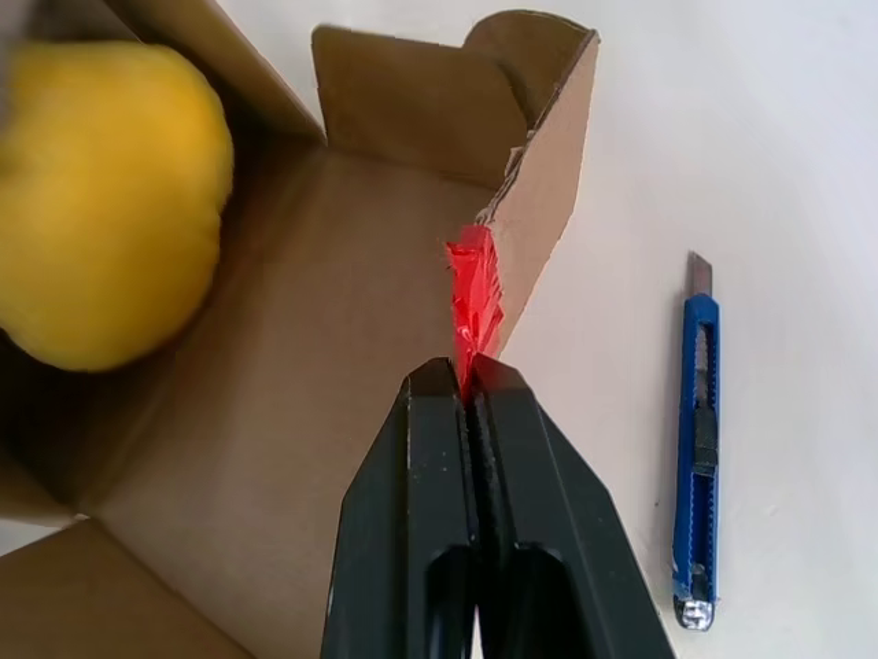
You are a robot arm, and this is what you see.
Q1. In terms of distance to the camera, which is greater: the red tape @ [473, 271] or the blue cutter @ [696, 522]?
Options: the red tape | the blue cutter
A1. the blue cutter

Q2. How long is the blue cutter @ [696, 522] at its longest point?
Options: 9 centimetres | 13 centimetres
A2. 13 centimetres

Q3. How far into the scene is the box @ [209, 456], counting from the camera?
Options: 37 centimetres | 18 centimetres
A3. 18 centimetres

